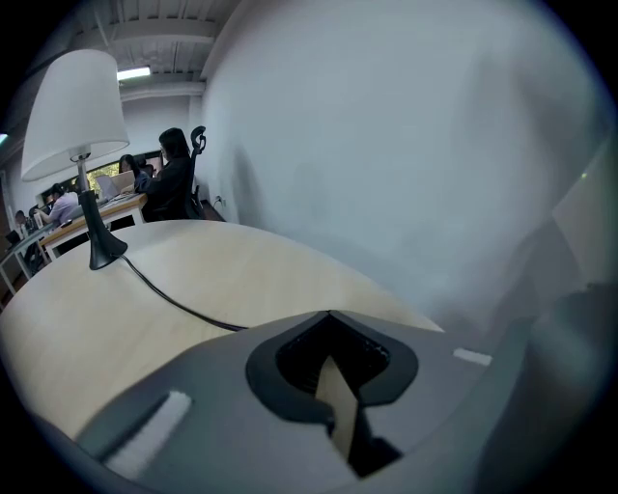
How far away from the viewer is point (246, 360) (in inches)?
2.06

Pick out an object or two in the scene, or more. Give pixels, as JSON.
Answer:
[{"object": "cord", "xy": [164, 295]}, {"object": "lamp", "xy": [78, 115]}]

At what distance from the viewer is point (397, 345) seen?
0.189 feet

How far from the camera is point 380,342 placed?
0.205 feet

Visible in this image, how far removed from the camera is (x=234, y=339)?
6.8cm
